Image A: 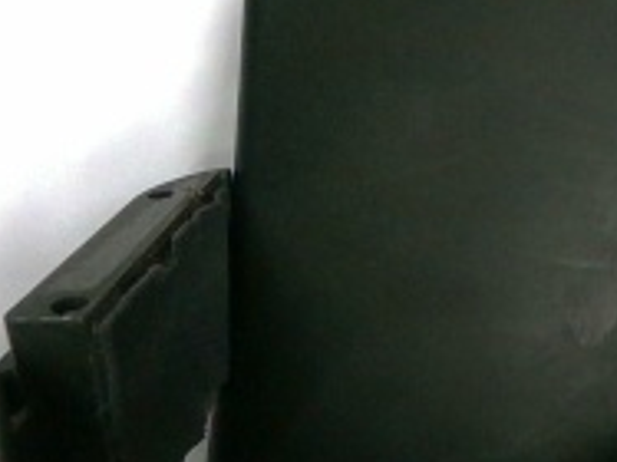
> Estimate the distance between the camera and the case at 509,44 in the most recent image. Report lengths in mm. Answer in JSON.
{"answer_mm": 83}
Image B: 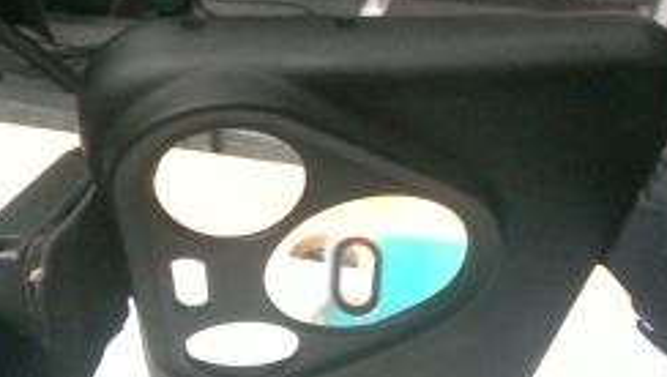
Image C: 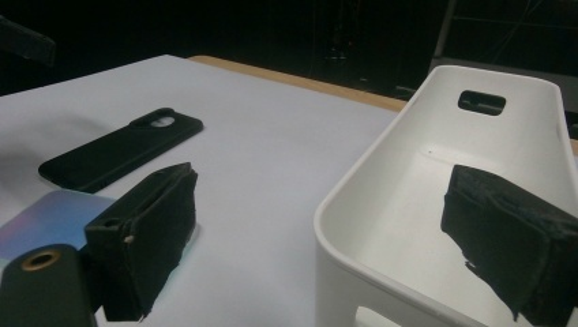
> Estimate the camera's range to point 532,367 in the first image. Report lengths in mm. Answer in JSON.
{"answer_mm": 78}
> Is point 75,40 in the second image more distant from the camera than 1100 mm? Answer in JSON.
{"answer": true}
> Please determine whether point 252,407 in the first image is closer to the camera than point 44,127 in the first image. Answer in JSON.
{"answer": true}
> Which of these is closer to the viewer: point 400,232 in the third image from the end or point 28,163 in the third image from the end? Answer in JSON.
{"answer": "point 400,232 in the third image from the end"}
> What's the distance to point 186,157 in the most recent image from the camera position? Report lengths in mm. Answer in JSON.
{"answer_mm": 326}
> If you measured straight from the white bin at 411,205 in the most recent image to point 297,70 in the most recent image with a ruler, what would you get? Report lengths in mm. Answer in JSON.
{"answer_mm": 1481}
